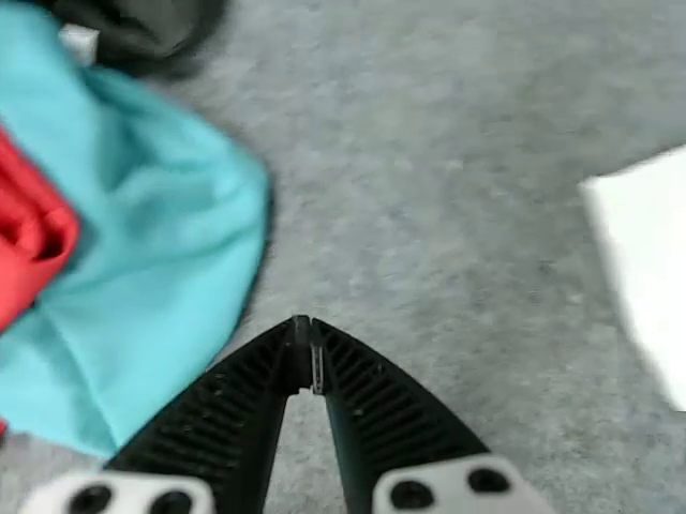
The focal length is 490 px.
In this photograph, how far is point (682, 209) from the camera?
0.921 feet

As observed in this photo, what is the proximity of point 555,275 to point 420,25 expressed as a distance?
160 mm

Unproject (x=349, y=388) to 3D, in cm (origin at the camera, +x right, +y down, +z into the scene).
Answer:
(0.4, 2.9, 10.1)

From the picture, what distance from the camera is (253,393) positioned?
3.97 inches

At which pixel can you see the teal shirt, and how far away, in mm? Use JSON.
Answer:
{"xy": [139, 267], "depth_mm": 240}

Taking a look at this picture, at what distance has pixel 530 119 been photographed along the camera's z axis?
27.3 centimetres

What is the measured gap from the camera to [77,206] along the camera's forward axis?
0.214 meters

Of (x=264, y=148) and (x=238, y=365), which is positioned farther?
(x=264, y=148)

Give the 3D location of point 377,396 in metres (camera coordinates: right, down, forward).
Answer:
(0.009, 0.029, 0.097)

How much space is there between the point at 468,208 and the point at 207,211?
0.144 meters

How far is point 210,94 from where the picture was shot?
10.35 inches

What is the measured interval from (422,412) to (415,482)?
0.019m

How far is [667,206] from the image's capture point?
280mm

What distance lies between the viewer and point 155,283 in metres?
0.246

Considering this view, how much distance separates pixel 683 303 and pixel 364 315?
0.188 metres

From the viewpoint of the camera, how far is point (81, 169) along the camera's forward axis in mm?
211
